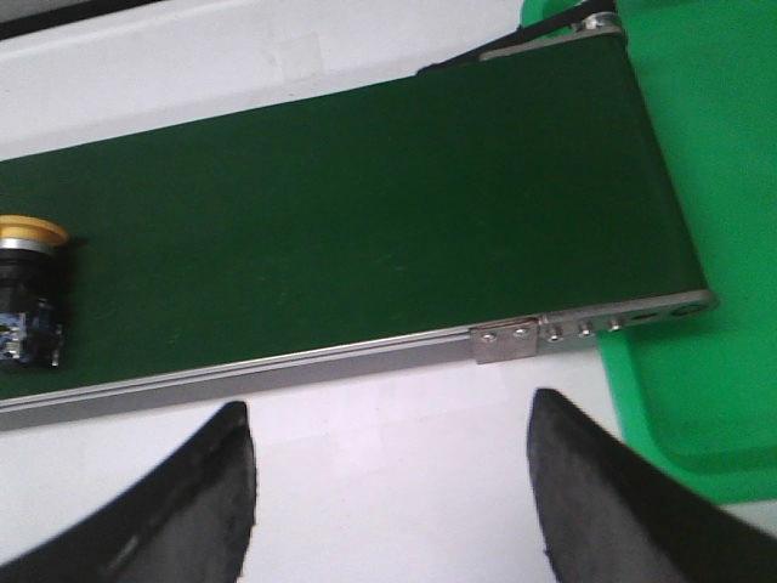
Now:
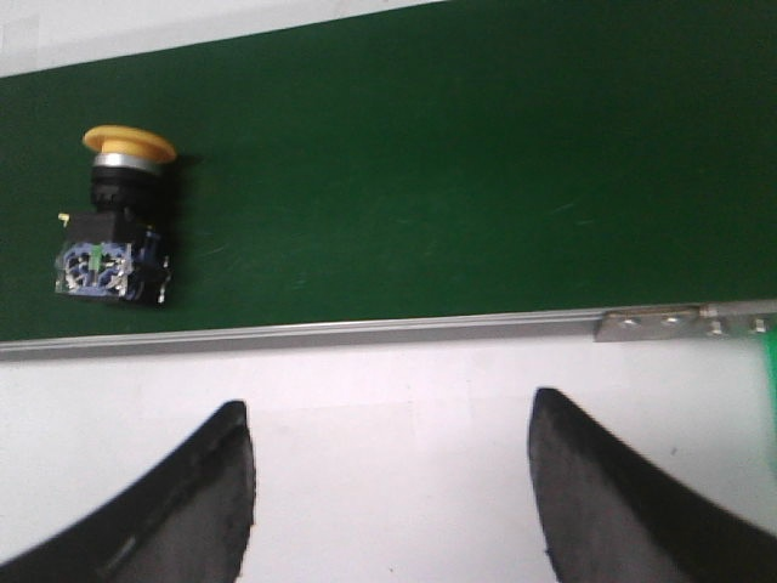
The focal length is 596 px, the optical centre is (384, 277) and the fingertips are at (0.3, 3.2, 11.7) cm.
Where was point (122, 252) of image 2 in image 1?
[16, 320]
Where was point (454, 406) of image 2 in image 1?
[367, 433]
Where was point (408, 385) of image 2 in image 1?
[325, 419]
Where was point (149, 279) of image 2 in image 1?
[43, 345]
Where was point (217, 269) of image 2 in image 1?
[104, 331]
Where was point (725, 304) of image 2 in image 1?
[554, 313]
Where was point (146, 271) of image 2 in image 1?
[39, 337]
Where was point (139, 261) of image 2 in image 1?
[32, 328]
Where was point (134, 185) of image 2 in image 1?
[28, 264]
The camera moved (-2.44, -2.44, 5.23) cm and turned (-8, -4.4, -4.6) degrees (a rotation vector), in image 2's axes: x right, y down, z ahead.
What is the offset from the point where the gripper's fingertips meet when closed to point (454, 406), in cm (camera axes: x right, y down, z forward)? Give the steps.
Match in image 1: (367, 433)
Lens distortion: small
With the camera's turn undone = (367, 433) rotated by (8, 4.4, 4.6) degrees = (404, 347)
Parallax in y = 347 - 406 = -59 px
Pixels from centre = 347 - 277 = 70 px
Depth = (focal length * move down - pixels from centre * move ahead) / parallax = (596 * (-2.44) - 70 * 5.23) / (-59) = (-1454.24 - 366.1) / (-59) = -1820.34 / (-59) = 30.9 cm
Right of the camera = (x - centre x) * depth / focal length = (454 - 384) * 30.9 / 596 = 3.6 cm
Down from the camera = (y - centre y) * depth / focal length = (406 - 277) * 30.9 / 596 = 6.7 cm
Offset = (right, down, depth) - fingertips = (3.6, 6.7, 30.9) - (0.3, 3.2, 11.7) = (3.3, 3.5, 19.2) cm
Between the fingers? no
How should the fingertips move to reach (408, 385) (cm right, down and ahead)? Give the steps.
Match in image 1: (325, 419)
Lens distortion: small
With the camera's turn undone = (325, 419) rotated by (8, 4.4, 4.6) degrees = (364, 330)
Parallax in y = 330 - 385 = -55 px
Pixels from centre = 330 - 277 = 53 px
Depth = (focal length * move down - pixels from centre * move ahead) / parallax = (596 * (-2.44) - 53 * 5.23) / (-55) = (-1454.24 - 277.19) / (-55) = -1731.43 / (-55) = 31.5 cm
Right of the camera = (x - centre x) * depth / focal length = (408 - 384) * 31.5 / 596 = 1.3 cm
Down from the camera = (y - centre y) * depth / focal length = (385 - 277) * 31.5 / 596 = 5.7 cm
Offset = (right, down, depth) - fingertips = (1.3, 5.7, 31.5) - (0.3, 3.2, 11.7) = (1.0, 2.5, 19.8) cm
Between the fingers? no
